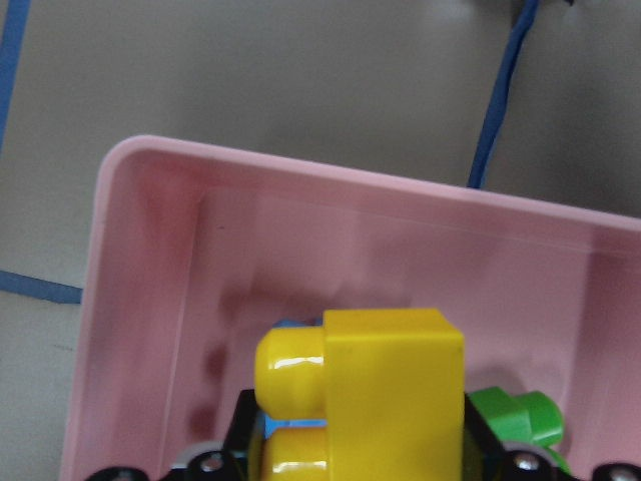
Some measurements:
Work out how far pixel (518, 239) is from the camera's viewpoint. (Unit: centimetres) It's about 25.0 centimetres away.
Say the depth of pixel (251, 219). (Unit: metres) That's 0.242 metres.
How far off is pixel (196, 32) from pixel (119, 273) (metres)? Straight line: 0.140 metres.
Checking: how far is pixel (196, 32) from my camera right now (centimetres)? Somewhere near 23.5 centimetres.
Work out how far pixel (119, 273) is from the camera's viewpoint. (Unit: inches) 6.2 inches, roughly.
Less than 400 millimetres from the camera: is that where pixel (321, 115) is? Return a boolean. True
